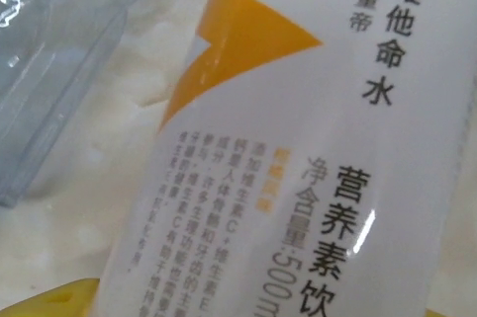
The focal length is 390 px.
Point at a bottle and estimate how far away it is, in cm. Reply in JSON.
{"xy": [270, 269], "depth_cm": 5.4}
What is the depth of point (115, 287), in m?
0.063
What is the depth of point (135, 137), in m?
0.126
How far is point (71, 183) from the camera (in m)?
0.122
